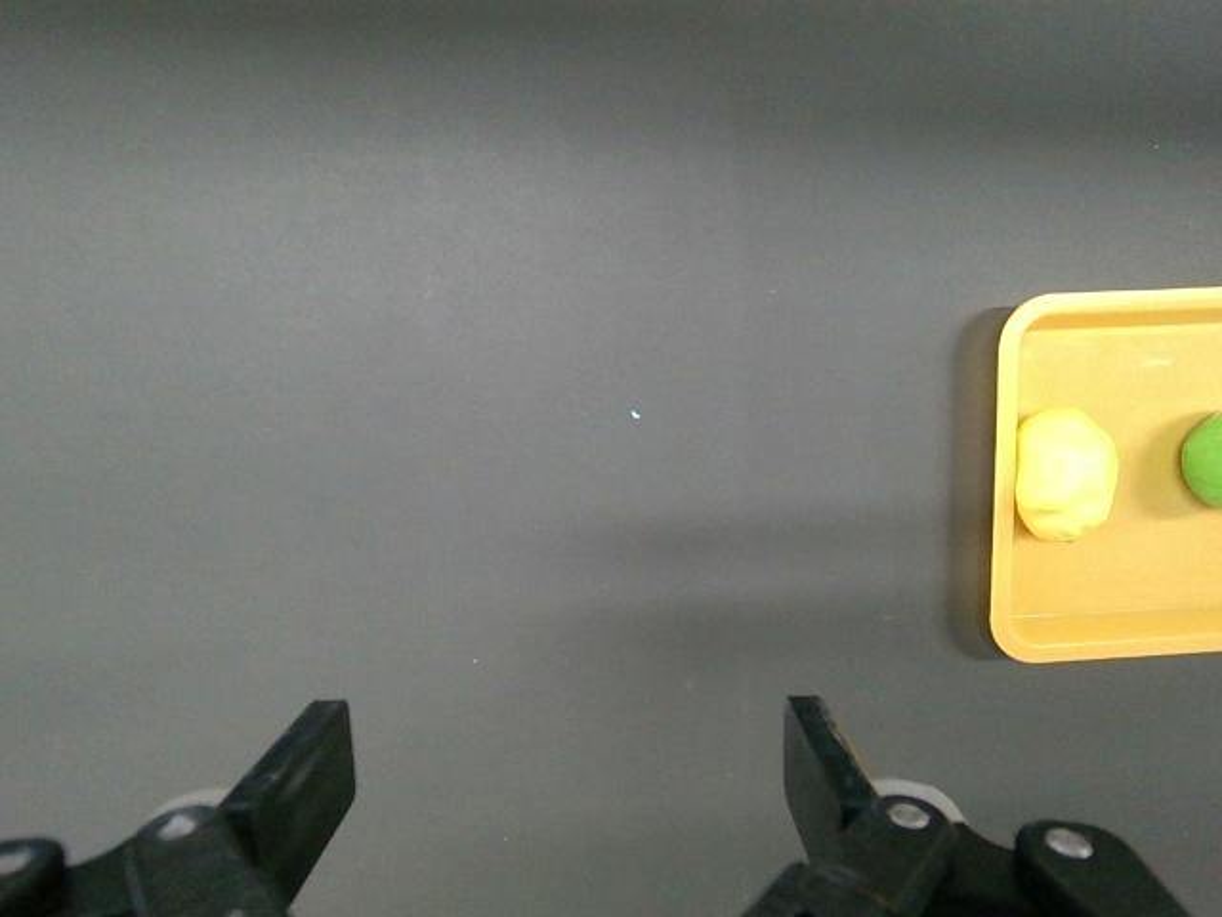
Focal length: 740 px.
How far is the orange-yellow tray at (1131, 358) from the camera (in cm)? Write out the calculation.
Physical size ≈ 26.1 cm
Edge pixels: (1106, 293), (1106, 656)
Apparent size = 656 − 293 = 363 px
Distance from the camera = focal length × physical size / apparent size = 740 × 26.1 / 363 = 53.2 cm
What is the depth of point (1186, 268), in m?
0.528
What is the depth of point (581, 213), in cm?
50.4
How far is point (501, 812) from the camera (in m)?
0.561
